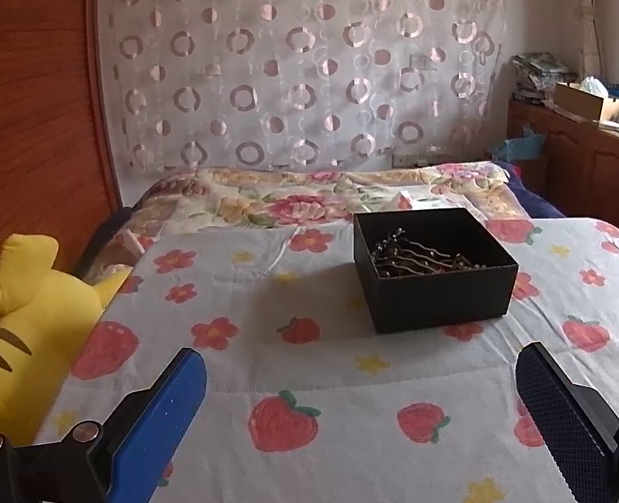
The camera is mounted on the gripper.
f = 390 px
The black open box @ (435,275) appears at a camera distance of 0.30 m.
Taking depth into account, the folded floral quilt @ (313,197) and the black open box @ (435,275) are 1.06 m apart.
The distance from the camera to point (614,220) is 1.30 m.
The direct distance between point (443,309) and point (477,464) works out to 0.14 m.
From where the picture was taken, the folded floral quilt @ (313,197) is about 1.33 m away.
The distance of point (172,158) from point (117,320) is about 1.98 m.
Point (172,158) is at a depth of 2.14 m.
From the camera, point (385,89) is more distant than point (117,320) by 1.66 m.
